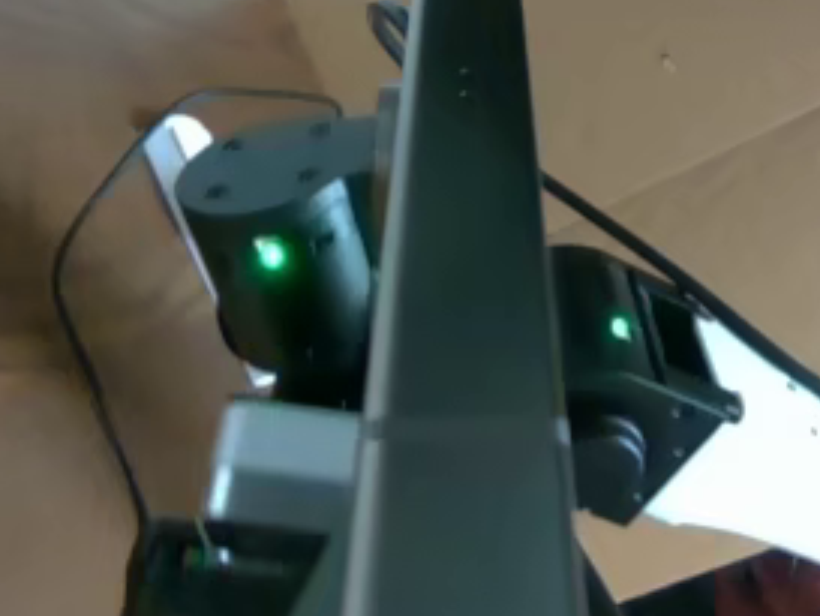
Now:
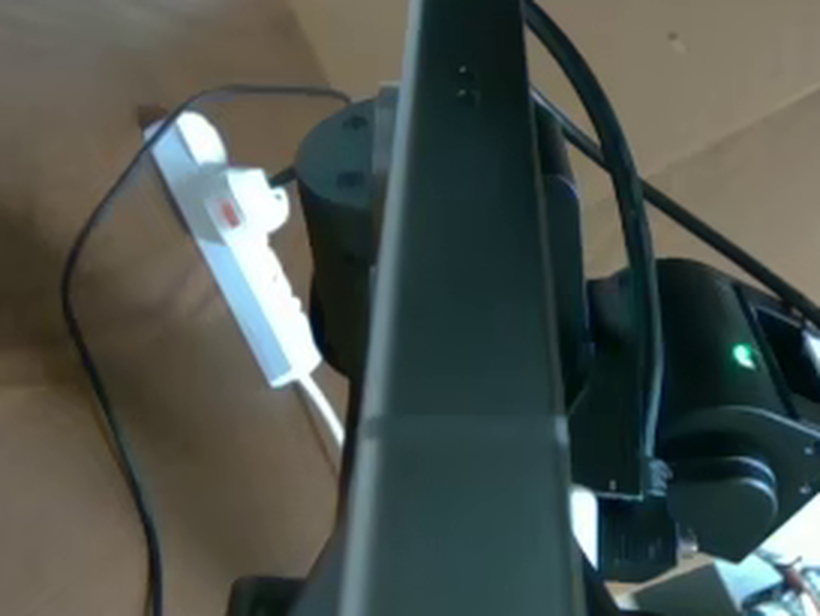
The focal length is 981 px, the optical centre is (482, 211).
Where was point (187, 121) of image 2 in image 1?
[180, 123]
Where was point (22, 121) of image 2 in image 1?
[22, 118]
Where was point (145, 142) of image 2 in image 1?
[135, 142]
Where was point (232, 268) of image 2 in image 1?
hidden
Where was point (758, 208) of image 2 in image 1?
[743, 228]
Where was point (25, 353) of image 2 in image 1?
[16, 341]
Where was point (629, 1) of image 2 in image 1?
[622, 21]
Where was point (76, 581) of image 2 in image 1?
[56, 563]
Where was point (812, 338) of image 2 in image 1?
moved
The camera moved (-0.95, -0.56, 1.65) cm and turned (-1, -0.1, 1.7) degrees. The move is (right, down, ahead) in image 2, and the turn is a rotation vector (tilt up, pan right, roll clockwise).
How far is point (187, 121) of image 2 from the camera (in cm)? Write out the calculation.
In image 1: (180, 123)
Lens distortion: small
With the camera's turn undone = (180, 123) rotated by (1, 0.1, -1.7) degrees = (179, 115)
Disparity in x = 179 - 187 = -8 px, too small to triangulate
Depth: about 70.2 cm
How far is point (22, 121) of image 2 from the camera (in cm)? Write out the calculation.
In image 1: (22, 118)
Lens distortion: small
With the camera's turn undone = (22, 118) rotated by (1, 0.1, -1.7) degrees = (21, 114)
Disparity in y = 114 - 121 = -7 px, too small to triangulate
Depth: about 57.5 cm
